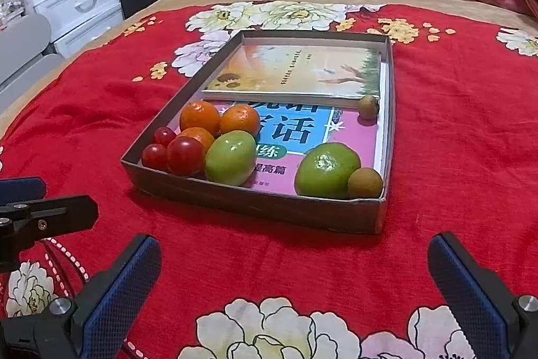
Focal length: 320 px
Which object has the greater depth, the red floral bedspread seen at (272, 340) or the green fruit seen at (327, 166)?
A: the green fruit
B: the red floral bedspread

A

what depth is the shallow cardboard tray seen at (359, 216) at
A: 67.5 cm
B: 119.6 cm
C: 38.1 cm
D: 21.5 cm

D

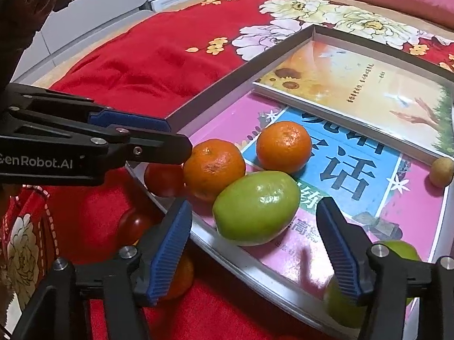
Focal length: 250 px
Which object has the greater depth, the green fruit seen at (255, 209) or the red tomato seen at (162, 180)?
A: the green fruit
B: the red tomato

B

